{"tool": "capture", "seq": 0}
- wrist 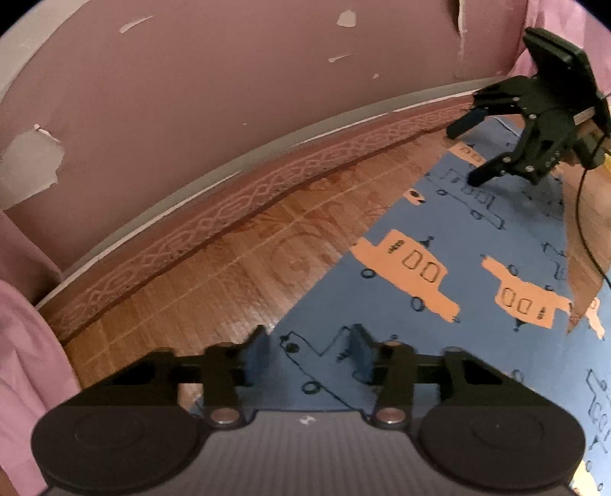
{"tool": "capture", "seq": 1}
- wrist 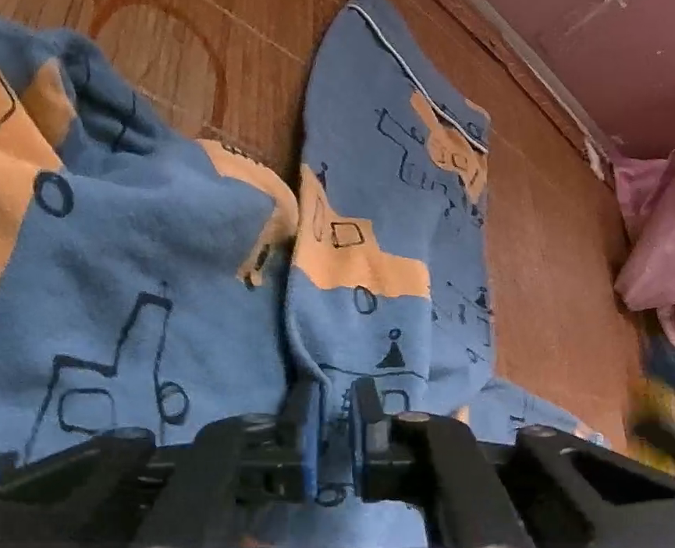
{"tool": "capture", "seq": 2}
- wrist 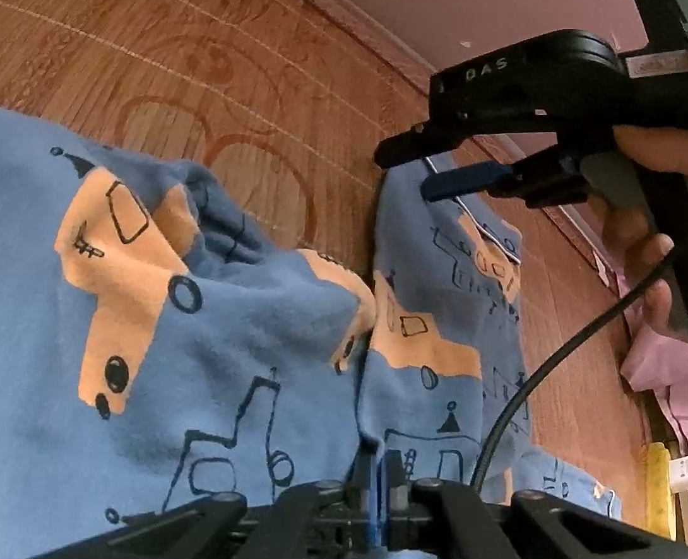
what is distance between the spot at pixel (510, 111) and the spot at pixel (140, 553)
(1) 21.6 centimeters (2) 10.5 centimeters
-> 1
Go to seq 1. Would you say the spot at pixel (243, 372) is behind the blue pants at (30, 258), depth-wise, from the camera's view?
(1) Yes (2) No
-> 1
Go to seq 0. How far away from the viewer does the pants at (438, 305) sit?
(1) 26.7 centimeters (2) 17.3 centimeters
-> 2
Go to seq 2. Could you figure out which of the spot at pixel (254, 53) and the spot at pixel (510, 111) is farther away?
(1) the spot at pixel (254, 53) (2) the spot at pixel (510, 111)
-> 1
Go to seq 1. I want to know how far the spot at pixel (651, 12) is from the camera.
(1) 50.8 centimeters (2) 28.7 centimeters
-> 1
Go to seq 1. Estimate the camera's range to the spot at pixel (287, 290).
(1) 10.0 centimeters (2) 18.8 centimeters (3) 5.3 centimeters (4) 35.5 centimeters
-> 2
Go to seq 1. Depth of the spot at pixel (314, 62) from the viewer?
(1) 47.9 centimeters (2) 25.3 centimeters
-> 2
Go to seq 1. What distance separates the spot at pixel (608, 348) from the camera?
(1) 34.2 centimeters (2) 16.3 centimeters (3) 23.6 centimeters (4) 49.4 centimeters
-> 4
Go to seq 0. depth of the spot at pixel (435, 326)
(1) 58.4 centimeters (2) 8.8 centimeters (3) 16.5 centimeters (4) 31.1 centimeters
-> 3
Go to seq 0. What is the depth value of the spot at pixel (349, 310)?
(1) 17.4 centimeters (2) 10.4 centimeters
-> 1
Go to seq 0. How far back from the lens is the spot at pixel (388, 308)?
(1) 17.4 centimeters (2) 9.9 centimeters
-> 1
